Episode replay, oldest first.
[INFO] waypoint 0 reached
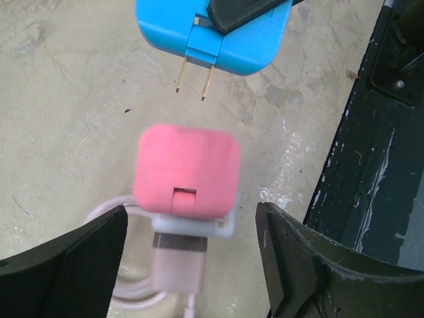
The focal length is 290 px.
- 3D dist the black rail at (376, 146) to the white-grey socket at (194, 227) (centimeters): 26.6
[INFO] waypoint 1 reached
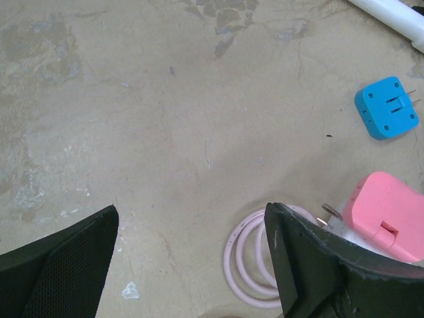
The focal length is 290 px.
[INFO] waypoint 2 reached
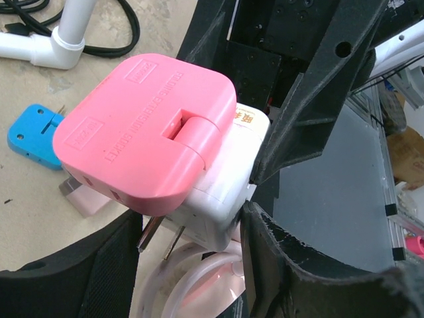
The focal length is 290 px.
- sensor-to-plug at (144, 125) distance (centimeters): 9.4
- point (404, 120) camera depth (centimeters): 160.4
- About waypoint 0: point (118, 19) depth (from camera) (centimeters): 32.8
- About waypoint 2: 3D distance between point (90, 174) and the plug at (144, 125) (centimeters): 2.3
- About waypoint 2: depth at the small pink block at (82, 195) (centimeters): 29.7
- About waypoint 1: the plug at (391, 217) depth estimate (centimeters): 22.3
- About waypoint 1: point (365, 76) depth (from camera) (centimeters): 33.9
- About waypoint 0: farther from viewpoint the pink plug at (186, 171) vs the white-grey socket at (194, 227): white-grey socket
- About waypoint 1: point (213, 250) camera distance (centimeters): 29.2
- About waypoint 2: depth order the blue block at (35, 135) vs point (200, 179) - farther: blue block at (35, 135)
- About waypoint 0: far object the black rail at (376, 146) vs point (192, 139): black rail at (376, 146)
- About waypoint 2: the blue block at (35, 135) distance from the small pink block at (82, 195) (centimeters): 7.6
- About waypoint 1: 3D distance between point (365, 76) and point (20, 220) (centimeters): 41.0
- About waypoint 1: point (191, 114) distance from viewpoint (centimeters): 31.0
